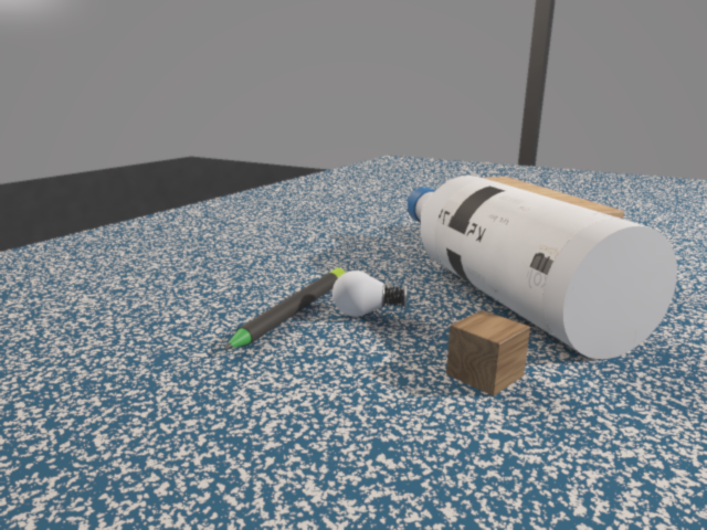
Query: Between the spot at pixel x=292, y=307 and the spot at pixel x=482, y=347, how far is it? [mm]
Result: roughly 119 mm
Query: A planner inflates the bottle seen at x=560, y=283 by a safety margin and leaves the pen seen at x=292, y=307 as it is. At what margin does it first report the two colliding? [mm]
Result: roughly 63 mm
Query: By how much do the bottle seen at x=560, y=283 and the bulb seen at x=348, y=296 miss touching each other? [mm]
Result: roughly 44 mm
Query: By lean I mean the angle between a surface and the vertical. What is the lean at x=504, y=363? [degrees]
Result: roughly 0 deg
